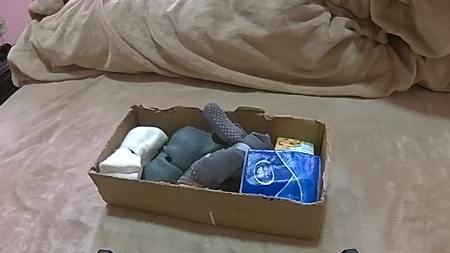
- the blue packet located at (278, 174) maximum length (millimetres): 75
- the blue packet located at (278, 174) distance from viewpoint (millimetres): 298
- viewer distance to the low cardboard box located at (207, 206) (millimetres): 315
